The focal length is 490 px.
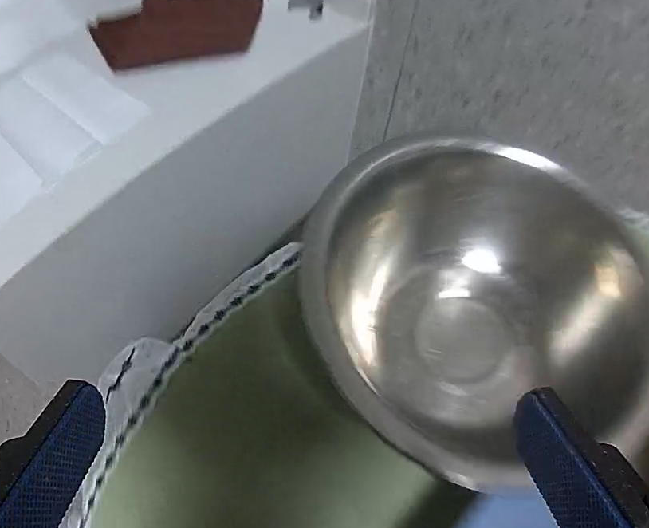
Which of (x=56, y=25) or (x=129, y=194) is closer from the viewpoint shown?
(x=129, y=194)

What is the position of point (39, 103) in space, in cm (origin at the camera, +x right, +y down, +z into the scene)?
(-36.1, -20.1, 52.4)

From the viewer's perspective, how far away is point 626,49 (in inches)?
14.94

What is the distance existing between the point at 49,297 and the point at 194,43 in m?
0.35

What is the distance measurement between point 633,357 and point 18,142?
64.7cm

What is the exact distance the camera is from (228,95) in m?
0.52

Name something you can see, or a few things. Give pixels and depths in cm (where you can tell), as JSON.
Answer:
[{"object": "white counter", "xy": [115, 135], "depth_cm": 49.1}, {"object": "round green-covered table", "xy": [228, 487]}]

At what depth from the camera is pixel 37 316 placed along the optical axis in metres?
0.43

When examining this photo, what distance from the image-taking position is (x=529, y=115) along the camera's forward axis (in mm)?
508

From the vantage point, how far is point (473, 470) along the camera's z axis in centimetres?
24.9

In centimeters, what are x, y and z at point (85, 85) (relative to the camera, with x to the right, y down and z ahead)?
(-30.2, -22.4, 54.2)

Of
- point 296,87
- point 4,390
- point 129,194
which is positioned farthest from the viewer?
point 4,390

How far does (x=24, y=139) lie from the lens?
0.49 m

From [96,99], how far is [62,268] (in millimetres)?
227

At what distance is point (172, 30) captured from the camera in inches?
21.91

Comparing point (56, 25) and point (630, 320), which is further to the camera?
point (56, 25)

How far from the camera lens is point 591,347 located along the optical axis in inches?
12.62

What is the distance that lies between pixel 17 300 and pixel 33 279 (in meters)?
0.03
